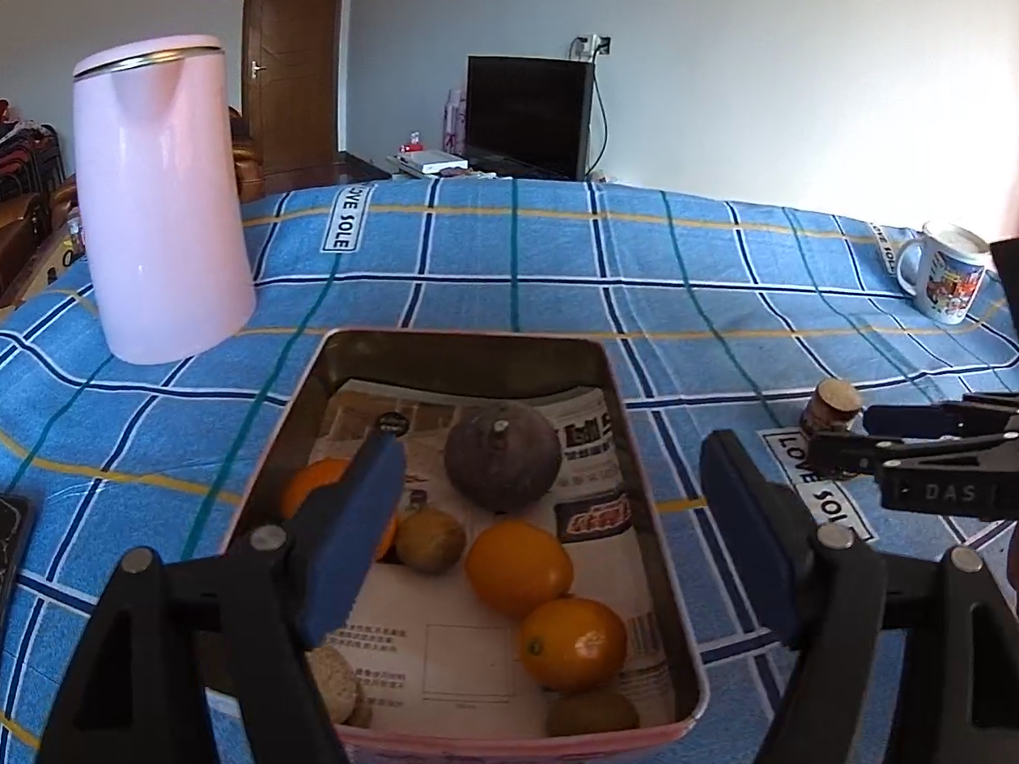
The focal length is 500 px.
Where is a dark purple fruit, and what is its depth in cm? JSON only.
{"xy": [503, 454], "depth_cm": 18.9}
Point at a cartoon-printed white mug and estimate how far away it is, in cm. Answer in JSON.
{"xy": [944, 278], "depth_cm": 42.5}
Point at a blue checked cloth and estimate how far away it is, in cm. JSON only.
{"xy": [719, 307], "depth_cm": 41.3}
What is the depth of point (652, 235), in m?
0.47
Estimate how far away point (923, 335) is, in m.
0.40
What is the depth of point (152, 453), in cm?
19.5
